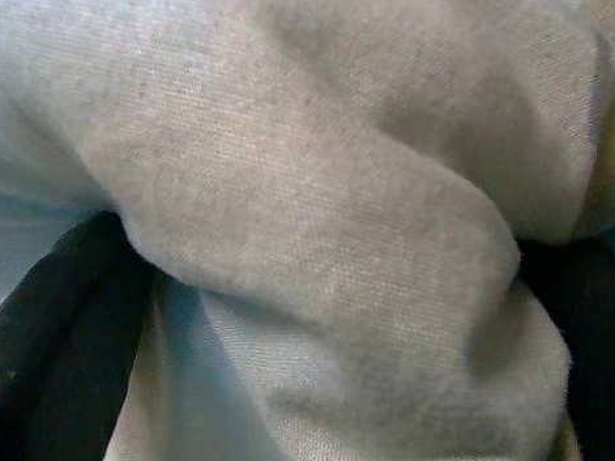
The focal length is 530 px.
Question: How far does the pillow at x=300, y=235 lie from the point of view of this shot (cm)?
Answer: That's 5.5 cm.

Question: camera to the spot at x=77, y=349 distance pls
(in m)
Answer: Its depth is about 0.063 m.

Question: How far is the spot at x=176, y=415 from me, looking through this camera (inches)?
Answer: The depth is 3.8 in.

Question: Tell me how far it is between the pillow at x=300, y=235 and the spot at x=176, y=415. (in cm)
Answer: Roughly 5.8 cm in a straight line.

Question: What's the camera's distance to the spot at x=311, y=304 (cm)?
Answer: Maybe 5.7 cm.

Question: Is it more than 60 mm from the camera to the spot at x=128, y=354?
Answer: yes

